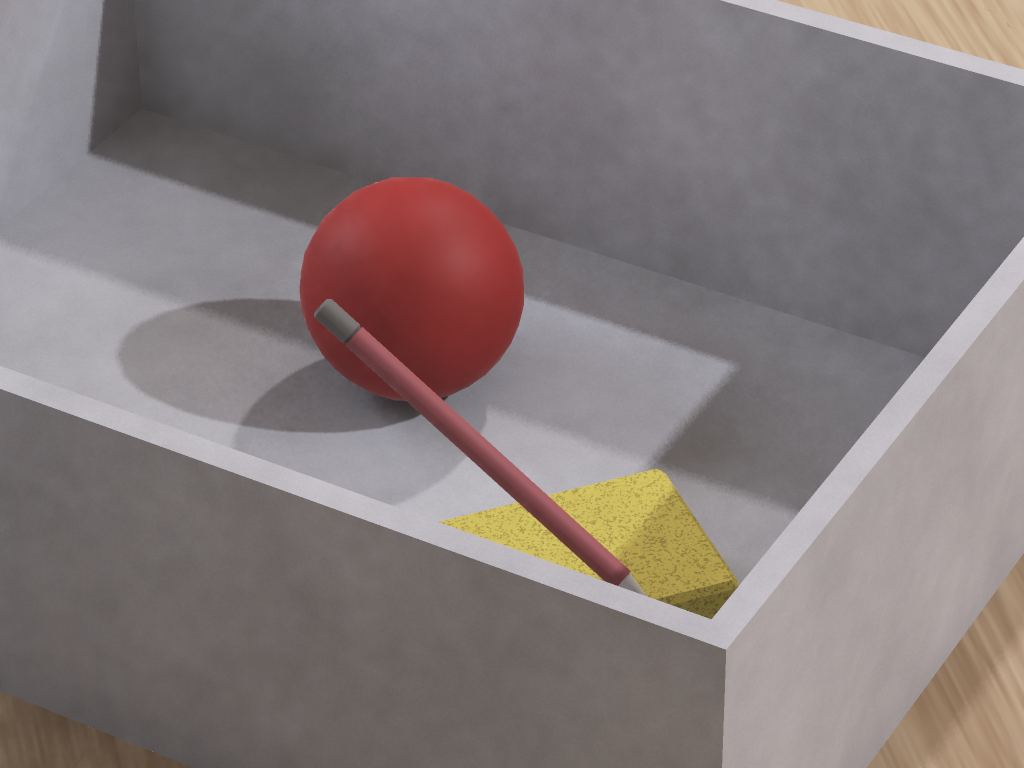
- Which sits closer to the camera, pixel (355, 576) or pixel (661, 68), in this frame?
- Pixel (355, 576), it seems.
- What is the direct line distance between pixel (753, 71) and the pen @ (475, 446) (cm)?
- Straight line: 19.9cm.
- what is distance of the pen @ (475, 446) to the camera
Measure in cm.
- Depth: 114.4cm.
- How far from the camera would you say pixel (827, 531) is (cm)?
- Approximately 104.3cm.
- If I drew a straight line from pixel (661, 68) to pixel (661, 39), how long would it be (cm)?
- That's roughly 1.1cm.
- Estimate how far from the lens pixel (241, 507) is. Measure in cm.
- It's about 106.7cm away.
